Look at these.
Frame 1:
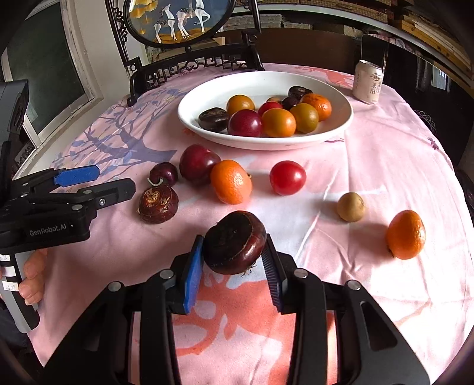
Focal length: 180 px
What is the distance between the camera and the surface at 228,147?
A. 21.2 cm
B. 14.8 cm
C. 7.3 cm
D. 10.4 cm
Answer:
A
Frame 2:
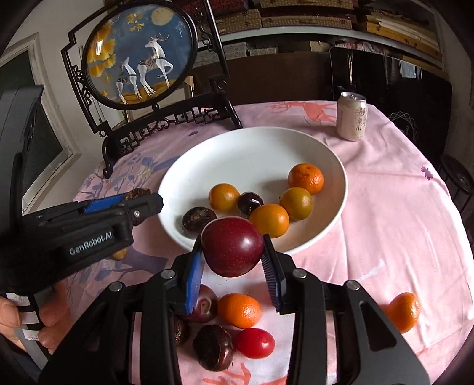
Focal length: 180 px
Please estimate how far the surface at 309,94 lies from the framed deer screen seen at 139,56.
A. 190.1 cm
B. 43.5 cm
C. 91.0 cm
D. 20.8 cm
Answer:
C
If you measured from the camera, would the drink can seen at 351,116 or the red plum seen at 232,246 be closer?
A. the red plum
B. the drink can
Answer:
A
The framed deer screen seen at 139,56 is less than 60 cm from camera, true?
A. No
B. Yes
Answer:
B
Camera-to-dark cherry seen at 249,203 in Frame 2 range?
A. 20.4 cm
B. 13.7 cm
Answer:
A
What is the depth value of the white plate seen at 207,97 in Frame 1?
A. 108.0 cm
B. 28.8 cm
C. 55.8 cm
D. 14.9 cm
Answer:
B
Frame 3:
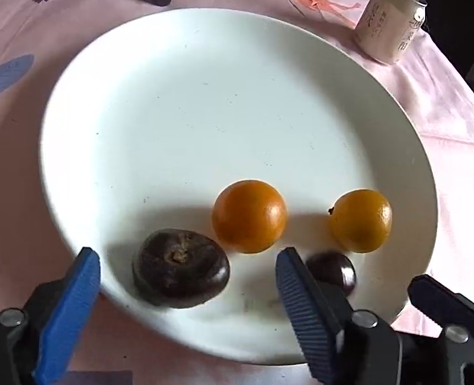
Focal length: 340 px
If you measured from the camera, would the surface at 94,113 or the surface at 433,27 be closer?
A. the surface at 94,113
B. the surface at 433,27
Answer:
A
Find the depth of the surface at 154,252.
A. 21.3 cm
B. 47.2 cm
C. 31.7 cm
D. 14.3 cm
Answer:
D
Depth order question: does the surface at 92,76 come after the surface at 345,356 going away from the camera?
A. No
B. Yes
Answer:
B
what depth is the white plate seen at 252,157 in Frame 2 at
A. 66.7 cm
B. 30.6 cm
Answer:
B
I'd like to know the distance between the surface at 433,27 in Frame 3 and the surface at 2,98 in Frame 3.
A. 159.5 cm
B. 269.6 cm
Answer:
A
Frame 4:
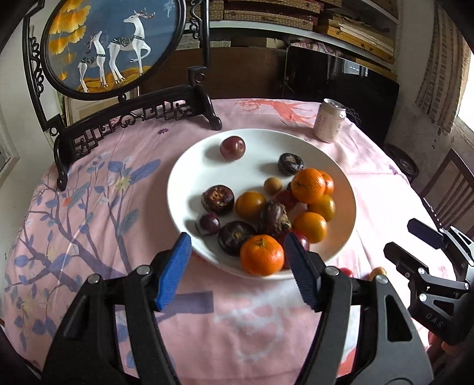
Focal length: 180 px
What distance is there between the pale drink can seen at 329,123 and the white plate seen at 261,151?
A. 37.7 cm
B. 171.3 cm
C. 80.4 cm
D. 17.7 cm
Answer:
D
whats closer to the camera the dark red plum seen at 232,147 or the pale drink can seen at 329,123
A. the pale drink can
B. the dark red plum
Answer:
B
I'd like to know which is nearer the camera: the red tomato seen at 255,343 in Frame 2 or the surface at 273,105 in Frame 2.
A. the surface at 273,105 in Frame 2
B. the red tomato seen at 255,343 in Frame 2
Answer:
B
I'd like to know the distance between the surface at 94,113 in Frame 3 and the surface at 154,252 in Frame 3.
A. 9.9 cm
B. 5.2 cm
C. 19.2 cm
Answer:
A
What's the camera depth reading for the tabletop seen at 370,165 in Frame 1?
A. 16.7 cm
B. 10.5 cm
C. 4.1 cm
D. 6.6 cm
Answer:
A
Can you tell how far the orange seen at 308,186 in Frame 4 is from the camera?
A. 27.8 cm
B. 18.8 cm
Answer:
B
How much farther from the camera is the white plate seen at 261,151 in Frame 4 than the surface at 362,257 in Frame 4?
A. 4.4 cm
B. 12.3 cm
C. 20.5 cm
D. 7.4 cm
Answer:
B
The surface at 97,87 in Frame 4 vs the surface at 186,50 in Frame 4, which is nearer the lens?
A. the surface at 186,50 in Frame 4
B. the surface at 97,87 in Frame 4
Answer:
B
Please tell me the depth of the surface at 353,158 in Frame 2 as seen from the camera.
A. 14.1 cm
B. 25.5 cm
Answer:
B
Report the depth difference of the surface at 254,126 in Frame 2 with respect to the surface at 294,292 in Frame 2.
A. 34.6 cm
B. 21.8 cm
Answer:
A
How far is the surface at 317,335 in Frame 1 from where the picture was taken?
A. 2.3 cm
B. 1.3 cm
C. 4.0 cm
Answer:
C
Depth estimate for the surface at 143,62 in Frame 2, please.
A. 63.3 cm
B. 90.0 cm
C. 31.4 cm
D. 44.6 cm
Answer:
C
